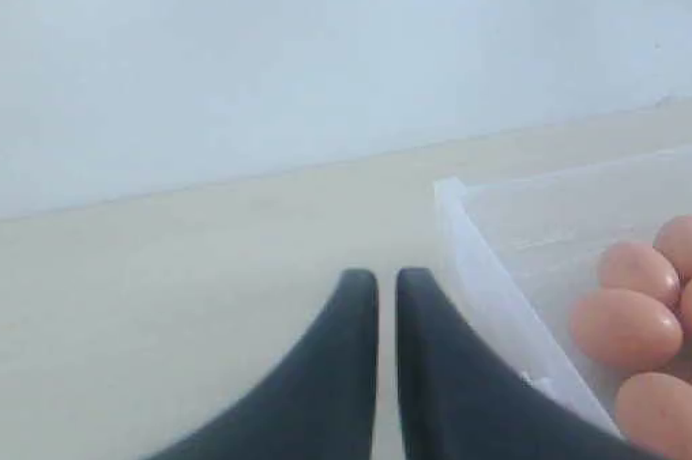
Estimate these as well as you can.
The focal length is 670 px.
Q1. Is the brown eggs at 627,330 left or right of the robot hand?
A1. Compared with the jaws, the brown eggs at 627,330 is off to the right.

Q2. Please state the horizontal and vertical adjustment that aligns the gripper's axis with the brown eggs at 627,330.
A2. The sideways and vertical offset from the gripper's axis to the brown eggs at 627,330 is 11.6 cm right and 12.3 cm down.

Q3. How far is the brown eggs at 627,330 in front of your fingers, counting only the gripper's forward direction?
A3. For the fingertips to be even with the brown eggs at 627,330, the arm must advance 18.3 cm.

